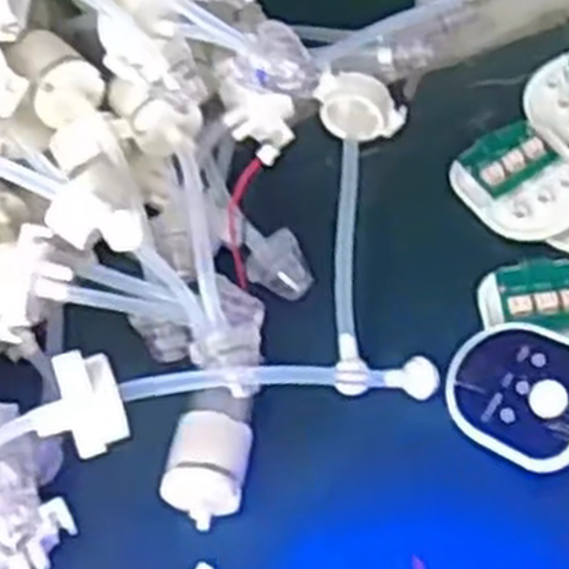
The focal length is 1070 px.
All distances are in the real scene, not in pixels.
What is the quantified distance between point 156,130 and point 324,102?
8.6 centimetres

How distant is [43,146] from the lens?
1.337 feet

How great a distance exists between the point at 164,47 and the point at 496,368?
0.170 meters

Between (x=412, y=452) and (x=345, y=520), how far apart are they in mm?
34

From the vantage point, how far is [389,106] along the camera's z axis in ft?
1.501

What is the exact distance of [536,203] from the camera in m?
0.436

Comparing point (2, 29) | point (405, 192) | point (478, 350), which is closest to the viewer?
point (2, 29)

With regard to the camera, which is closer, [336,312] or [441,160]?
[336,312]

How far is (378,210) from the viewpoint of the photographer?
45.6cm

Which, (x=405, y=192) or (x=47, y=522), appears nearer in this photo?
(x=47, y=522)

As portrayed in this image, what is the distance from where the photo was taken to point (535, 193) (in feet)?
1.433

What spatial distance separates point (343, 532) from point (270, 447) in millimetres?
40

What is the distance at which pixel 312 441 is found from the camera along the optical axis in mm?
402

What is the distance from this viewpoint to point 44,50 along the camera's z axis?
1.282 ft

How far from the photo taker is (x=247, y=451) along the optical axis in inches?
15.45

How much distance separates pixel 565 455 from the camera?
1.224 ft

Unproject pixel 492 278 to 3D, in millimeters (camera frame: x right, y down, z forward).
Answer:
(83, -2, 423)

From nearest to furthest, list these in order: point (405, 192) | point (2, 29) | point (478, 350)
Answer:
1. point (2, 29)
2. point (478, 350)
3. point (405, 192)

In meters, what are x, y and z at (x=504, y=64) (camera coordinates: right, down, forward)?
(0.101, -0.101, 0.480)

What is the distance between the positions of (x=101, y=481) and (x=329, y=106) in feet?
0.590

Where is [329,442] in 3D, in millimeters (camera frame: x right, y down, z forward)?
(17, 58, 403)

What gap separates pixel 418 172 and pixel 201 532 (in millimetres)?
175
